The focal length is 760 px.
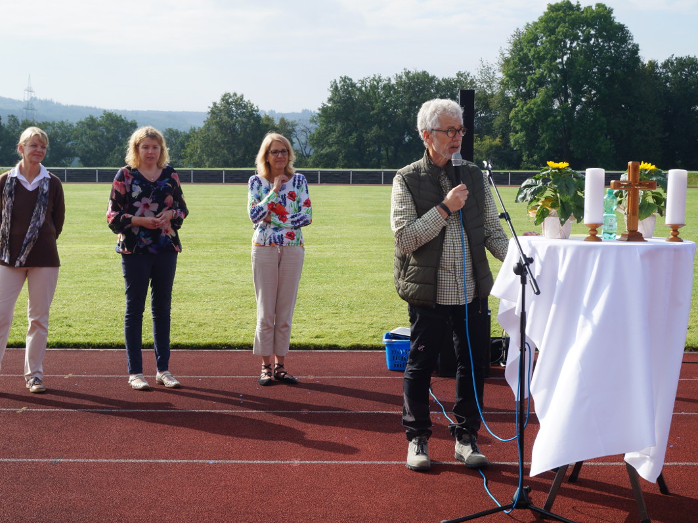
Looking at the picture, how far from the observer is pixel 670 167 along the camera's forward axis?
207 ft

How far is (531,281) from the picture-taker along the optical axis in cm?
371

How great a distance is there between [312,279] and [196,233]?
781 centimetres

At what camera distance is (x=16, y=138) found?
258 feet

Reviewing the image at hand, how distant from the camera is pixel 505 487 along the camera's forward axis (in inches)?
168

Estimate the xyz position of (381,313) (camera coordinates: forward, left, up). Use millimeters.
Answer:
(9802, -423, -669)

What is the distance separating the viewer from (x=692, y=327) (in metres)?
8.84

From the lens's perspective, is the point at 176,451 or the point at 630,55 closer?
the point at 176,451

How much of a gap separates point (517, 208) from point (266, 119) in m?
53.9

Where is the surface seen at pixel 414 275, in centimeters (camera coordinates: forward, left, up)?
(439, -38, -8)

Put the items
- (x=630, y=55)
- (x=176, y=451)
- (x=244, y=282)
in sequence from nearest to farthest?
(x=176, y=451) < (x=244, y=282) < (x=630, y=55)

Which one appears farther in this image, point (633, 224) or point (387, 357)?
point (387, 357)

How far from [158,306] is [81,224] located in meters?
16.5

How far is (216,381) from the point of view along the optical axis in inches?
257

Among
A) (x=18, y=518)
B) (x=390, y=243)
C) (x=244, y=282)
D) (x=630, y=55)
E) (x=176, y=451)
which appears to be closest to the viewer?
(x=18, y=518)

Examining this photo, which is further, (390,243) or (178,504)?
(390,243)

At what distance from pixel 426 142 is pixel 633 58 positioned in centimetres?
6744

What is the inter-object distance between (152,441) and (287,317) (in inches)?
69.3

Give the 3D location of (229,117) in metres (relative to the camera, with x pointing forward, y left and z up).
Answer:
(76.95, 12.12, 14.59)

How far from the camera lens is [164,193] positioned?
20.0 ft

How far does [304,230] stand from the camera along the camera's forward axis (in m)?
20.3

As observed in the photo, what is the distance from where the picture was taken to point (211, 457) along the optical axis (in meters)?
4.68

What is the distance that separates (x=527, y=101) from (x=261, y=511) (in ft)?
218
